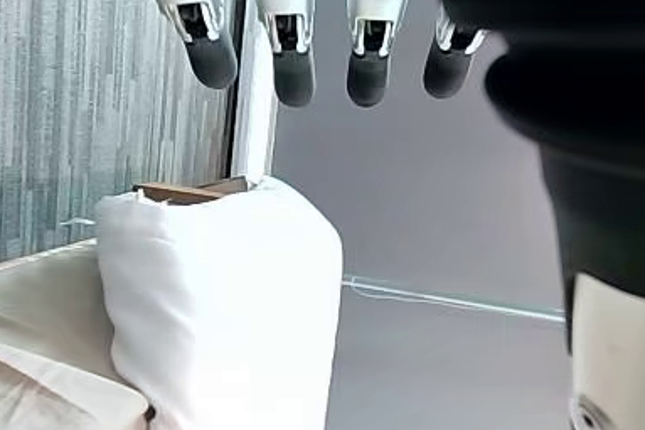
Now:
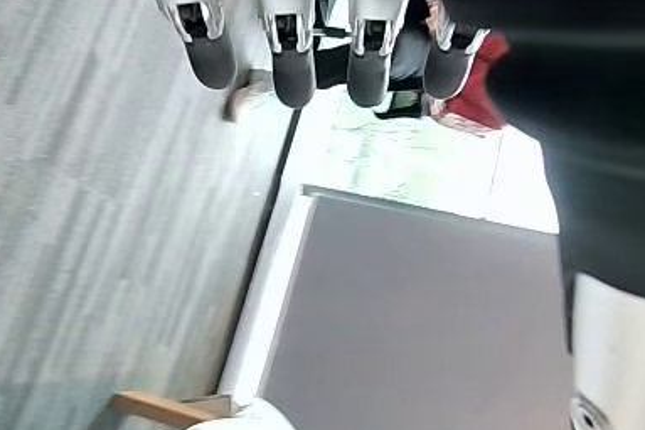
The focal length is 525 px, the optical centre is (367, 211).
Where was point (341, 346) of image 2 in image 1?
[338, 124]
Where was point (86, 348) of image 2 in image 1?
[95, 143]
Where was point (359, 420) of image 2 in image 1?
[365, 189]
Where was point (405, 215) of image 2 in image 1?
out of view
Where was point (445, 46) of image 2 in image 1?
on the gripper
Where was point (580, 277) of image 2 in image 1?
on the gripper
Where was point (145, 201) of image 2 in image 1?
out of view
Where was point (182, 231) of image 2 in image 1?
[155, 17]
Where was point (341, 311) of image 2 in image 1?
[333, 90]
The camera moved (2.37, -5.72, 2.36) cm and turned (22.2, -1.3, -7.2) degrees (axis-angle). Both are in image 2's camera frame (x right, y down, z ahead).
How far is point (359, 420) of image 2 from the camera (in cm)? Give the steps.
Same point in image 1: (365, 189)
Lens distortion: small
Without the rotation = (365, 189) rotated by (-22.2, 1.3, 7.2) degrees = (367, 400)
Shift in y = 400 - 420 = -20 px
Pixels from centre = 400 - 211 = 189 px
Depth = (focal length × move down - pixels from centre × move ahead) / shift = (525 × (-5.72) - 189 × 2.36) / (-20) = (-3003 - 446.04) / (-20) = -3449.04 / (-20) = 172.5 cm
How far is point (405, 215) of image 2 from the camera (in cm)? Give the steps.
Same point in image 1: out of view, so can't triangulate
Estimated depth ≈ 186.3 cm
